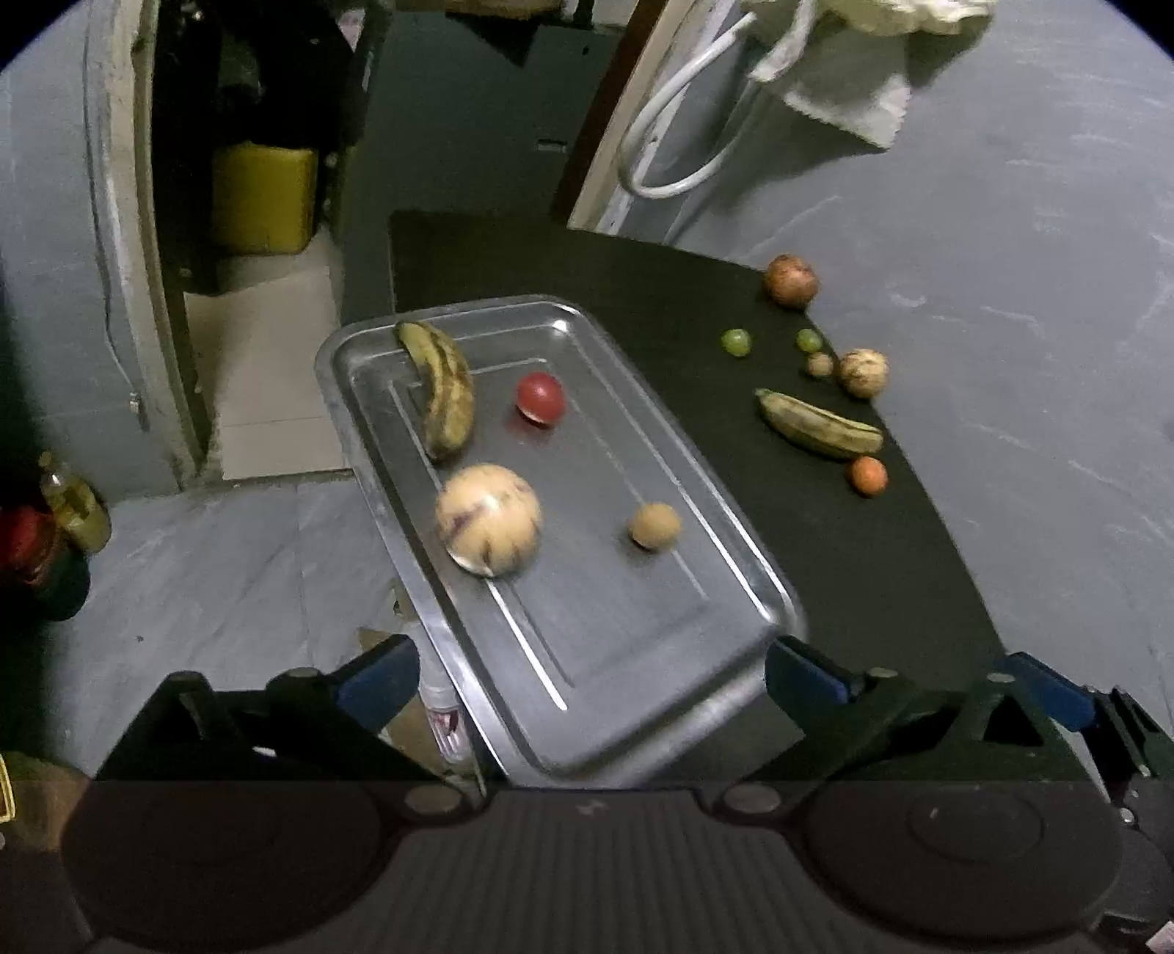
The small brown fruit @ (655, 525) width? Approx. 1.1 inches
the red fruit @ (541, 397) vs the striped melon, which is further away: The red fruit
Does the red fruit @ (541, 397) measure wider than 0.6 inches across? Yes
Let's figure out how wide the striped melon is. Approx. 2.1 inches
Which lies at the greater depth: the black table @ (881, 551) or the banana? The black table
